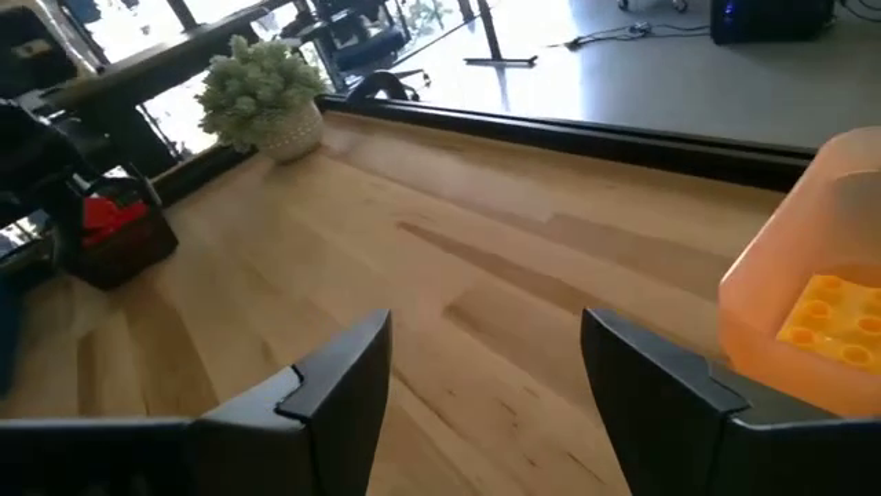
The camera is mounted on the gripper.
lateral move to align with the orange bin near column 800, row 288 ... 14.3 cm to the right
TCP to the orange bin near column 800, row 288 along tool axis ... 7.9 cm
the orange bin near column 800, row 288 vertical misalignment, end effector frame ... 2.9 cm down
